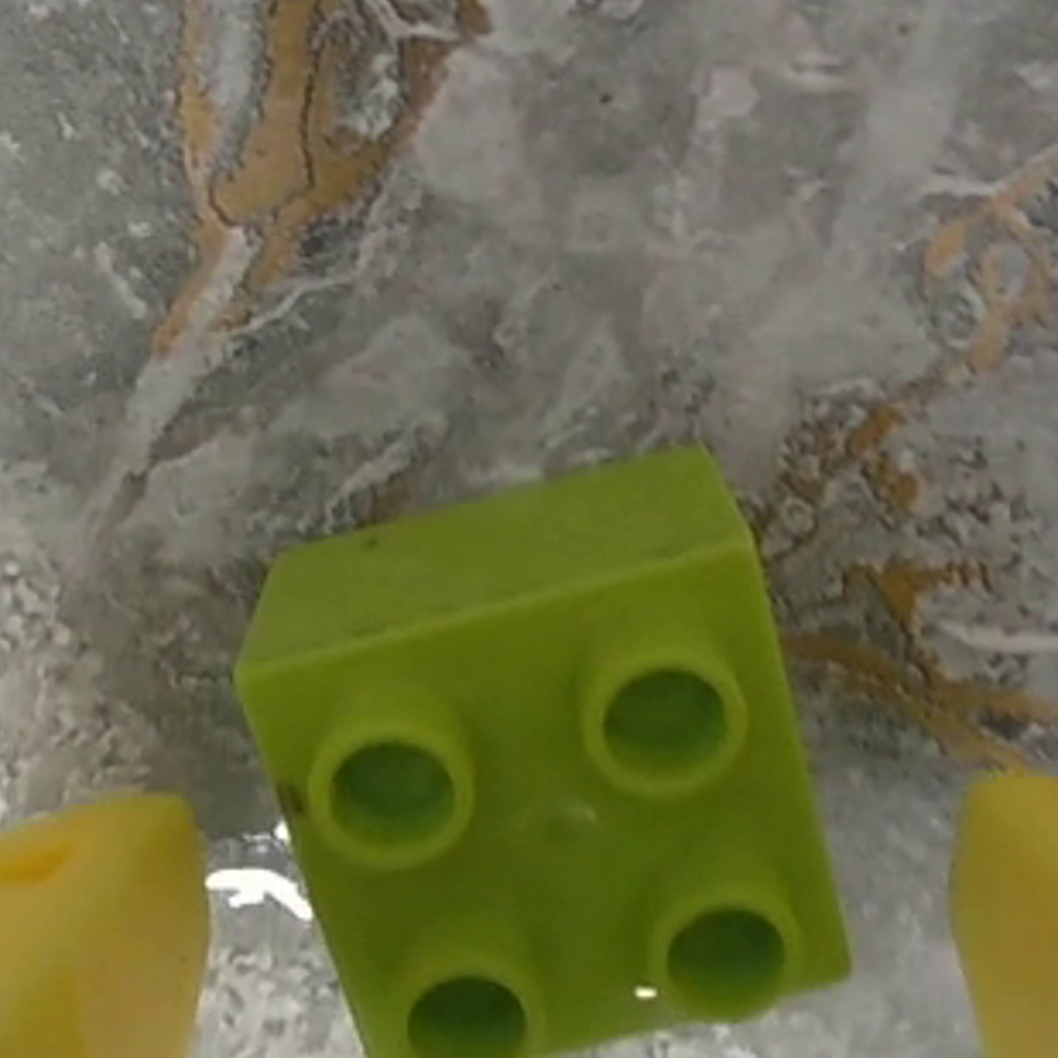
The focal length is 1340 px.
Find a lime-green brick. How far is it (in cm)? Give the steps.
Position in the image: (515, 700)
Edges: (465, 503), (606, 1040)
Span in pixels = √((606 − 465)² + (1040 − 503)²) = 555 px
Real span ≈ 3.5 cm
Distance = focal length × real span / span in pixels = 1340 × 3.5 / 555 = 8.5 cm
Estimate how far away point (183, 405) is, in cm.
9.3
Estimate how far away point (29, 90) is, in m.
0.09
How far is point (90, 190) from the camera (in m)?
0.09
